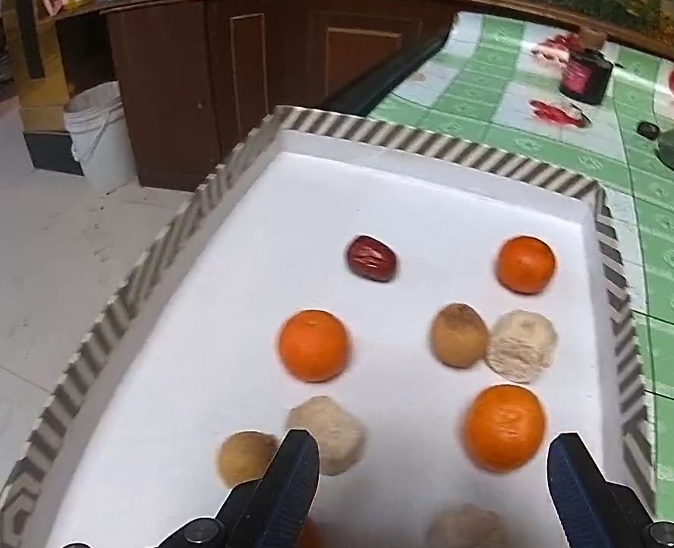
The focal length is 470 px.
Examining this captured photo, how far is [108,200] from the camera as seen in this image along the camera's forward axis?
1.717 m

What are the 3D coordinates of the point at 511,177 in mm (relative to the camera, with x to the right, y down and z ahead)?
(113, -66, 292)

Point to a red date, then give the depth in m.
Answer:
[371, 259], 0.238 m

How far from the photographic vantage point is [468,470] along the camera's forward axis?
0.561 feet

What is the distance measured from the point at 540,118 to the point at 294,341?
0.378 metres

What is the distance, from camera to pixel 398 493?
0.165 metres

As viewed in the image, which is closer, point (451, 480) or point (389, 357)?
point (451, 480)

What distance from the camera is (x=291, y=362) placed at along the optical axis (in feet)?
0.630

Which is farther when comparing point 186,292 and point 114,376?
point 186,292

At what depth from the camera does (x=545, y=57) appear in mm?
556

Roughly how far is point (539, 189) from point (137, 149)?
168.3cm

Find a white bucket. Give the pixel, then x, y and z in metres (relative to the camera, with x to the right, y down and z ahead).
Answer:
(100,135), at (-0.938, -0.550, 1.607)

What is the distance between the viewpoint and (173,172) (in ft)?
5.457

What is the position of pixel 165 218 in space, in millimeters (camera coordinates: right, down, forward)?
(-624, -207, 1605)

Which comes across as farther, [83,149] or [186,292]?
[83,149]

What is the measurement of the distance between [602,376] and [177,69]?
1517 mm

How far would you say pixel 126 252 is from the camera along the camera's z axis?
1.492m

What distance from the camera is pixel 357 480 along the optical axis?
0.170 metres

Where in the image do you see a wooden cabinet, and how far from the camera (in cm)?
[256,55], 137.3 cm

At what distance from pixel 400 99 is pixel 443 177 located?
0.550ft
